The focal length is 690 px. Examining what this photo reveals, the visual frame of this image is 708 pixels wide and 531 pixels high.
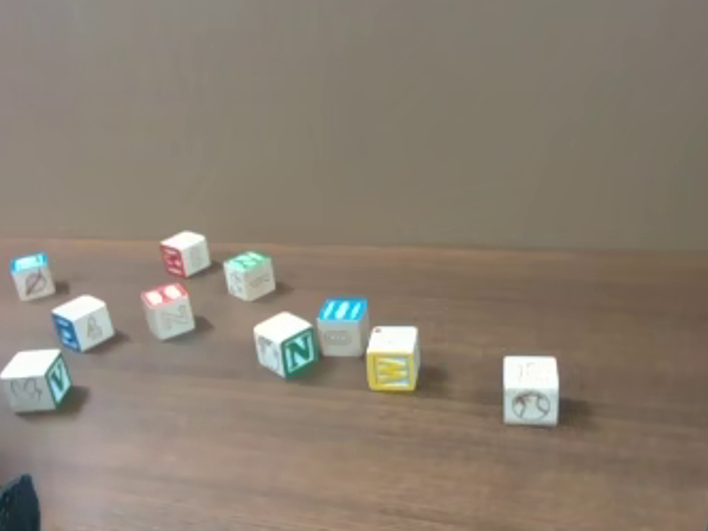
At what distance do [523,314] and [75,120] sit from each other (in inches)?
19.06

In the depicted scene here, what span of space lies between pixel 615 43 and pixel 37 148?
57.3 centimetres

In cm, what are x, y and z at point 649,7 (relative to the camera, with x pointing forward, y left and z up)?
(51.9, -22.5, 19.7)

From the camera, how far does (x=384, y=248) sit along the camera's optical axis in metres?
0.658

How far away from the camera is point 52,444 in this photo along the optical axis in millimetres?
427

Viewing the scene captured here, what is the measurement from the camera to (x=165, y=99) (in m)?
0.666

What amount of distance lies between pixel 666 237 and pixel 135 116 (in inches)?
20.00

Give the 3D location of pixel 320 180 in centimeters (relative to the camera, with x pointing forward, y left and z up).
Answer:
(65.8, 3.1, 8.1)

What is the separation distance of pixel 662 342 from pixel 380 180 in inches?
11.30

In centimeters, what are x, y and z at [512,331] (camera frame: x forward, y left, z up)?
(49.6, -11.5, -4.8)

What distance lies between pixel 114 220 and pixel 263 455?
16.96 inches

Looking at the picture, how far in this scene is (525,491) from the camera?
0.351 meters

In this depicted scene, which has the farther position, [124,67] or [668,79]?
[124,67]

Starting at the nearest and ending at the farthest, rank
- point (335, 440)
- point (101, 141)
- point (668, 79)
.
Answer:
point (335, 440) < point (668, 79) < point (101, 141)

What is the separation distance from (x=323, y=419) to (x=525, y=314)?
18.4 centimetres

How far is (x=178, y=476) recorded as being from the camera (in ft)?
1.274

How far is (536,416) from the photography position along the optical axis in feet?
1.298

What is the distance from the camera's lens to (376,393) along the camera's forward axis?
0.442m

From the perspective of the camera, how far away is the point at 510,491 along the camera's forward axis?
1.155 ft

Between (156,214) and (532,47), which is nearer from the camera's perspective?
(532,47)

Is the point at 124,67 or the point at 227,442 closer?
the point at 227,442

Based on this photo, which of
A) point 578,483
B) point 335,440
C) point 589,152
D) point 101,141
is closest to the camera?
point 578,483

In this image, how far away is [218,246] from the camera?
2.301 feet
